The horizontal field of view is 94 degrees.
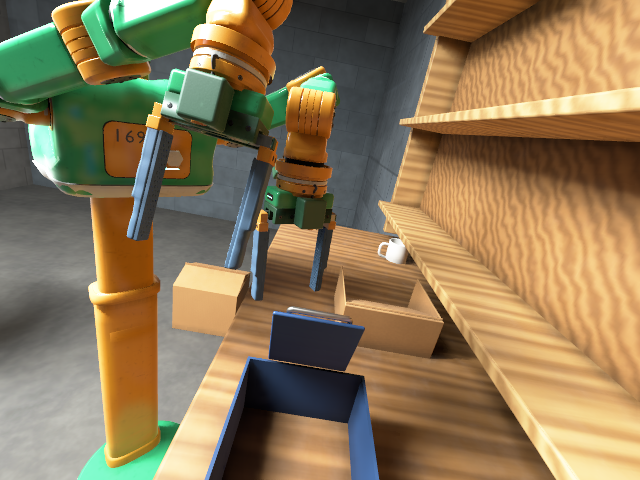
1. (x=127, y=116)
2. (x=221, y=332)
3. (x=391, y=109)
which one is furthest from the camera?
(x=391, y=109)

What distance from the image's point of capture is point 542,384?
15.85 inches

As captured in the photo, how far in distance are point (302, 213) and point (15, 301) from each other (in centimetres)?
236.7

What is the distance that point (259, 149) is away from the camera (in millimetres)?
251

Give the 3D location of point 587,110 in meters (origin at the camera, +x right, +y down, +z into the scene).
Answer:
(0.312, -0.151, 0.348)

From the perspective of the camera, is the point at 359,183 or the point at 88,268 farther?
the point at 359,183

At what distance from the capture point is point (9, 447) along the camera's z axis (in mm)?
1110

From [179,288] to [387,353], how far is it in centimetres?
144.8

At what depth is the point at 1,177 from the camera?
3324 mm

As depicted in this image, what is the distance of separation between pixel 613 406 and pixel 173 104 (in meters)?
0.62

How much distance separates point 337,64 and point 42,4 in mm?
3076

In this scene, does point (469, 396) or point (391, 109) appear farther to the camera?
point (391, 109)

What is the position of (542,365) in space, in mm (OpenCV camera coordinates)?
(330, 186, 442)

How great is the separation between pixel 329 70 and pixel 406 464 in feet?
11.42

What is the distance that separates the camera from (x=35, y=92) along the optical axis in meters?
0.35

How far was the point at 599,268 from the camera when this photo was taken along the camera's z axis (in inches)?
19.45

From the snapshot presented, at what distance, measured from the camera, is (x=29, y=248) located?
93.07 inches

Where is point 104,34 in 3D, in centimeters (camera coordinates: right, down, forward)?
(-20.6, -19.7, 28.5)

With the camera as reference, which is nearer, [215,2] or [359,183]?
[215,2]

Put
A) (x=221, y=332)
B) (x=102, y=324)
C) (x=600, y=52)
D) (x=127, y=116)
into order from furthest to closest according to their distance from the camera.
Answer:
(x=221, y=332)
(x=102, y=324)
(x=600, y=52)
(x=127, y=116)

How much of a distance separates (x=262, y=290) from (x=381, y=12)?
3.57 meters

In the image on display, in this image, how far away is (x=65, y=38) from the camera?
307 millimetres

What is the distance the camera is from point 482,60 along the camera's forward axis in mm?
1040
